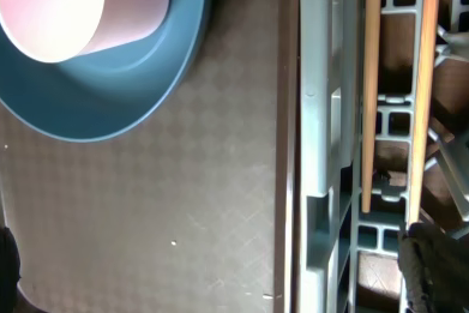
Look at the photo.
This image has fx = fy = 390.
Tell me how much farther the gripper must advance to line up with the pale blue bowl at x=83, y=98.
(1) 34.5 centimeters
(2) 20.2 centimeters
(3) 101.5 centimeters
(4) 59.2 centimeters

(2) 20.2 centimeters

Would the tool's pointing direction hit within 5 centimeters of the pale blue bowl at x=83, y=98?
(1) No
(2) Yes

(1) No

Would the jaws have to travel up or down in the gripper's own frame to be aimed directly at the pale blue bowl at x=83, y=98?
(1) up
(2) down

(2) down

